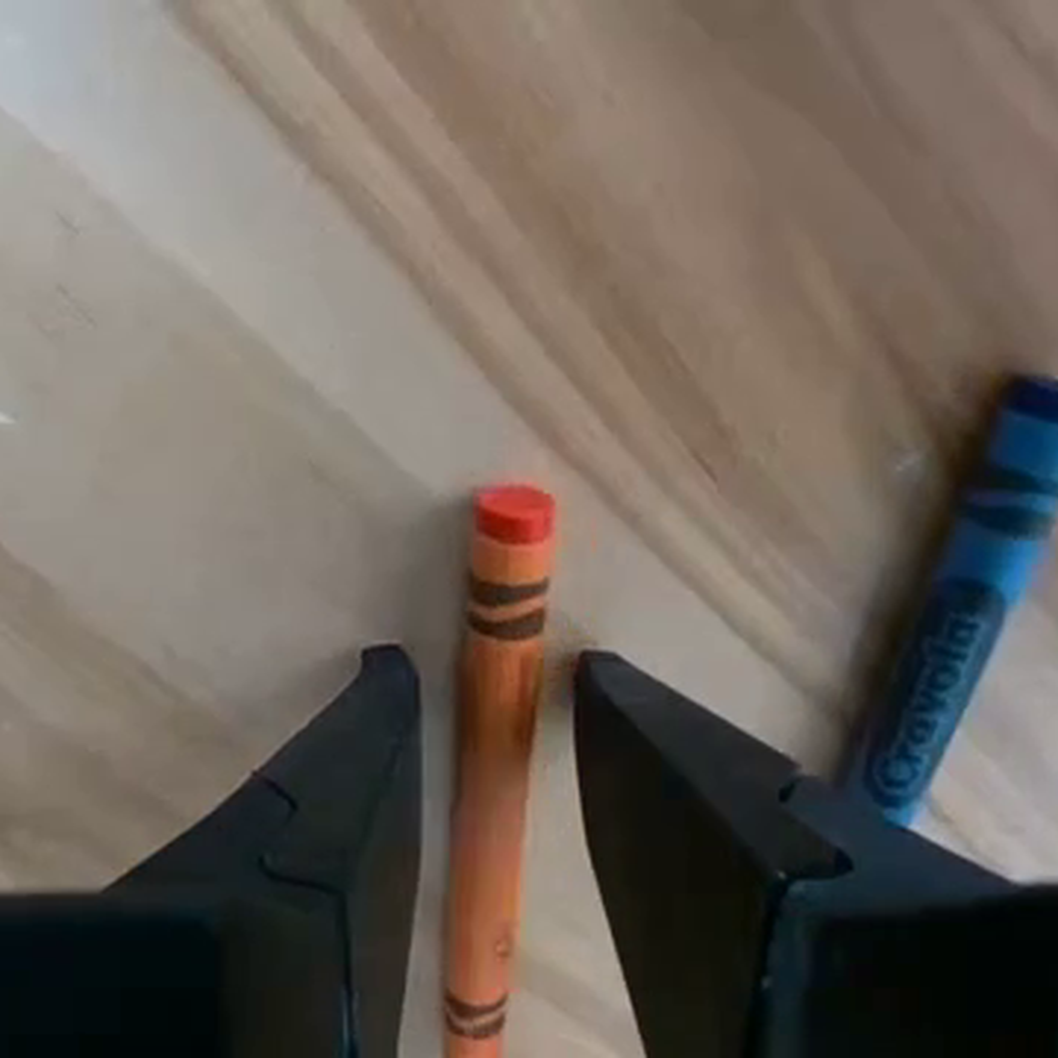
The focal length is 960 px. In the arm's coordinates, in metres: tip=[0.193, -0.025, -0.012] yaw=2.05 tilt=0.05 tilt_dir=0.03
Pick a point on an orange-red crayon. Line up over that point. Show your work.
Orange-red crayon: pixel (509, 553)
Spot straight below the gripper: (513, 690)
Offset right in the image: about -0.001 m
Offset up in the image: about 0.020 m
Image right, in the arm's axes = (cos(yaw), sin(yaw)) = (cos(2.05), sin(2.05)) = (-0.461, 0.887)
Image up, in the arm's axes = (-sin(yaw), cos(yaw)) = (-0.887, -0.461)
Move = offset right * image right + offset up * image up = -0.001 * (-0.461, 0.887) + 0.020 * (-0.887, -0.461) = (-0.017, -0.010) m
New position = tip + move = (0.193, -0.025) + (-0.017, -0.010) = (0.176, -0.035) m
Length of the move = sqrt((-0.017)^2 + (-0.010)^2) = 0.01972 m
Already lined up (within 0.02 m)? 0.01972 < 0.02, so yes
